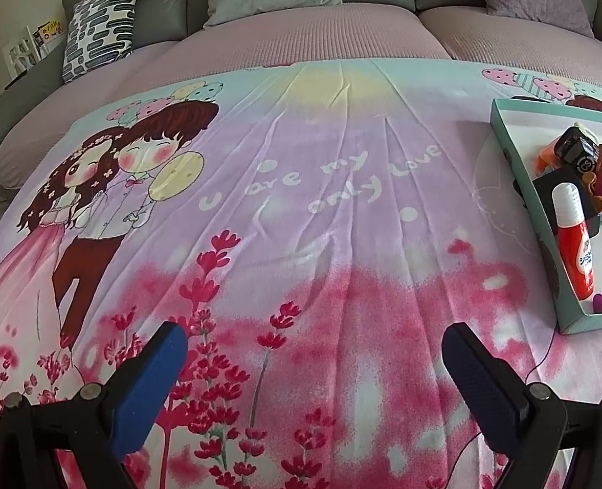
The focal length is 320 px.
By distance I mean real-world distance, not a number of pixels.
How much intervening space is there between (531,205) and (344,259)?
0.493 ft

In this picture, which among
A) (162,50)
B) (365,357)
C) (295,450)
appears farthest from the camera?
(162,50)

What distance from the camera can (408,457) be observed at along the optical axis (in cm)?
12.2

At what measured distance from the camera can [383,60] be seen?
0.390 meters

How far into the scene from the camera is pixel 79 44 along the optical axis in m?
0.778

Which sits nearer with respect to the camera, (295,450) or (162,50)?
(295,450)

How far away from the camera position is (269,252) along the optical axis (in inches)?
8.64

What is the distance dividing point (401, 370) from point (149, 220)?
0.240m

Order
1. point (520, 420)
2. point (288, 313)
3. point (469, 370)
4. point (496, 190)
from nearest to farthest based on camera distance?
point (520, 420)
point (469, 370)
point (288, 313)
point (496, 190)

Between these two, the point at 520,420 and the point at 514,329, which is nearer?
the point at 520,420

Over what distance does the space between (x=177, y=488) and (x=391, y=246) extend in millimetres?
203

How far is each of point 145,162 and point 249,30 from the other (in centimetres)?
49.5

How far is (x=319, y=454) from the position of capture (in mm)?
132

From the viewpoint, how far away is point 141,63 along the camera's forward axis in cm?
73.3

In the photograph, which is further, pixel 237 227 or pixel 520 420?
pixel 237 227

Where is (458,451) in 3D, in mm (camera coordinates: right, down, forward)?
(77, 104, 117)

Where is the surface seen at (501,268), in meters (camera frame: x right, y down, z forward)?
(0.132, 0.017, 0.177)

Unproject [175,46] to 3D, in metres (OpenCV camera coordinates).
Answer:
(-0.358, -0.549, 0.700)

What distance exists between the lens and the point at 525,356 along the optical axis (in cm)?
13.9

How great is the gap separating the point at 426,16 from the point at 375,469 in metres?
1.035

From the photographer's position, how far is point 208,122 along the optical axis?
0.345 metres

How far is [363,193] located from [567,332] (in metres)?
0.183

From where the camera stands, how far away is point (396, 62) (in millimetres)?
378
